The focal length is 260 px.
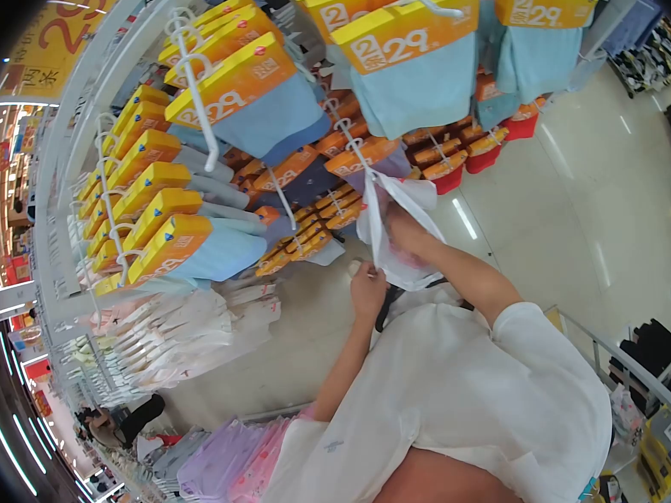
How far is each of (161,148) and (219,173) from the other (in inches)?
4.57

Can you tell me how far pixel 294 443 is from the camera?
317 mm

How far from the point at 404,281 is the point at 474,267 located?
0.20 metres

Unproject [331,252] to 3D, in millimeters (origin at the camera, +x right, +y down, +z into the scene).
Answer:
(-14, 3, 877)

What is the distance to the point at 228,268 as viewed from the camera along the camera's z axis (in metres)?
0.38

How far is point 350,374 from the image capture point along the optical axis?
447 mm

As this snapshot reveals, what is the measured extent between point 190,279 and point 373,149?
1.237 ft

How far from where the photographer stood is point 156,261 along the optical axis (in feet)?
0.85

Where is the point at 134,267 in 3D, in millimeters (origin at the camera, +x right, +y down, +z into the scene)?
(-257, 17, 263)

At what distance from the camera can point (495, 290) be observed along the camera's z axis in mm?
358

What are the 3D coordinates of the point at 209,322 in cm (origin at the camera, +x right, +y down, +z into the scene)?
(-39.1, 21.3, 72.2)

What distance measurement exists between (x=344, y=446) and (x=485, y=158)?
88.0 centimetres

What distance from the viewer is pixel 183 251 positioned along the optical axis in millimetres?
280

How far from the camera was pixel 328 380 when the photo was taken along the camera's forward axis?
1.485ft

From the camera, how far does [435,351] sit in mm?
328

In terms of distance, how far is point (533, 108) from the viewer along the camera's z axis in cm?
54.1

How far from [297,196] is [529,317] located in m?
0.54

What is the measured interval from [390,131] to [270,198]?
1.222ft
